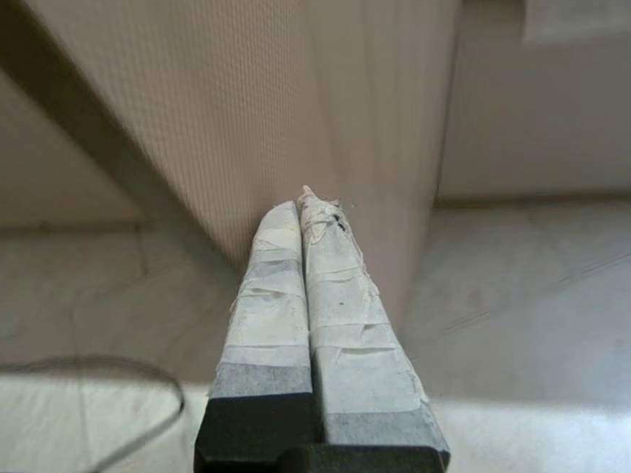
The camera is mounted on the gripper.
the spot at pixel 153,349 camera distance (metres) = 0.89
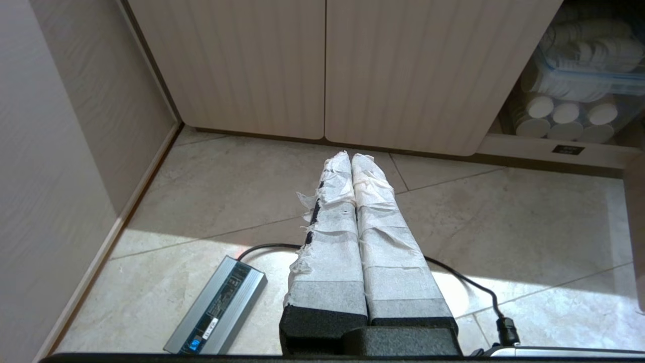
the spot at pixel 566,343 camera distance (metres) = 0.69
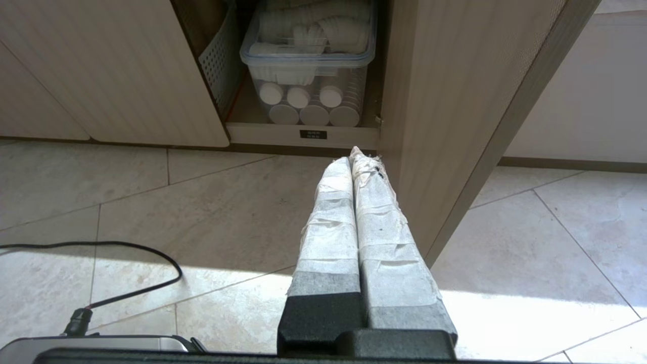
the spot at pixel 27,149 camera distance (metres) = 1.03
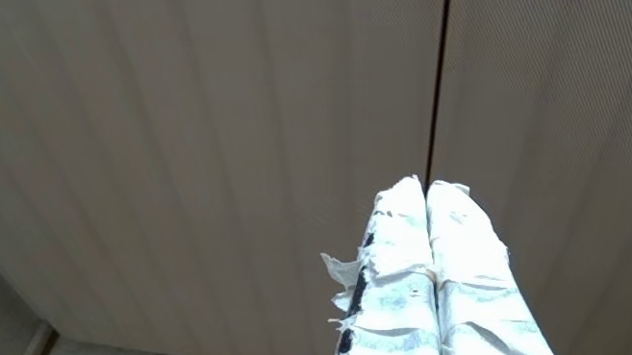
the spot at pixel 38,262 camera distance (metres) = 0.66
